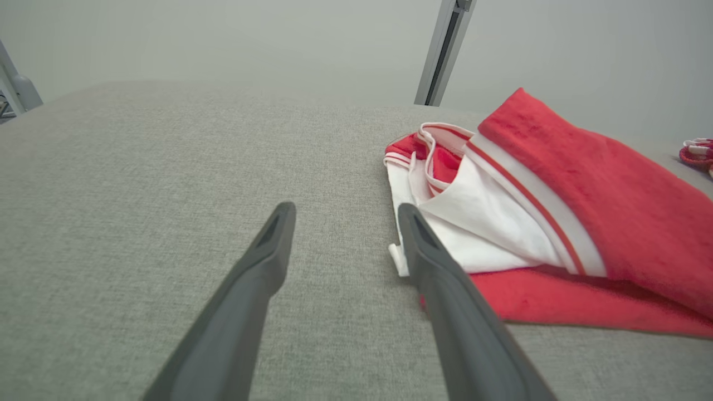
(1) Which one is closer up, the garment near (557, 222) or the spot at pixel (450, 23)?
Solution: The garment near (557, 222)
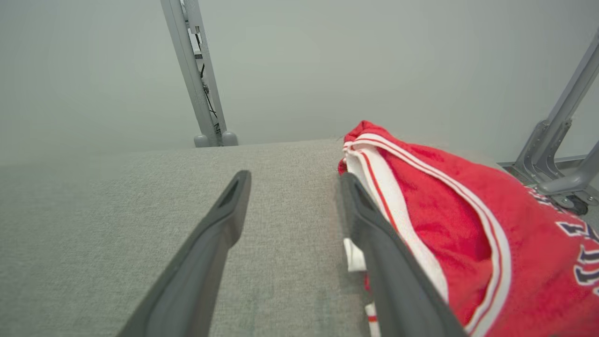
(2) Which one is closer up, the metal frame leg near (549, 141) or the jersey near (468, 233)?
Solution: The jersey
